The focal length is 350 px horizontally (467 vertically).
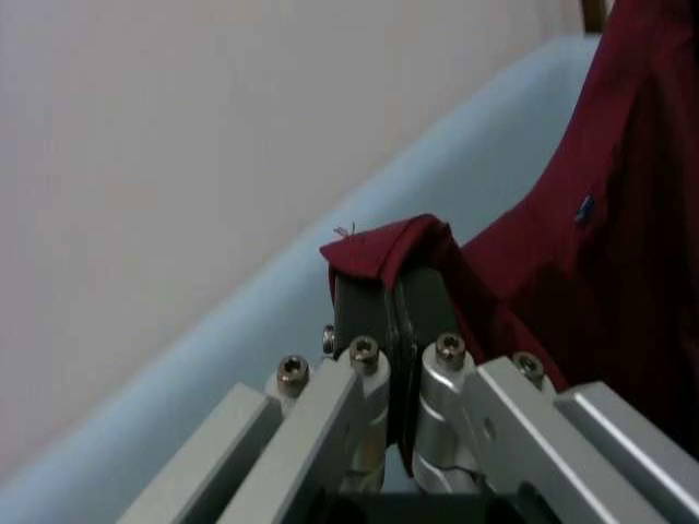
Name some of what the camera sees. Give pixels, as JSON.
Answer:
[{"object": "cloth", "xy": [611, 219]}]

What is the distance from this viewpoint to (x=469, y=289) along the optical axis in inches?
5.75

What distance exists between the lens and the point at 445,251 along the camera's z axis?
13.9 centimetres

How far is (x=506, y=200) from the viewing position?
65.0cm

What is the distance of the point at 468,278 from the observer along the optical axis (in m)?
0.145
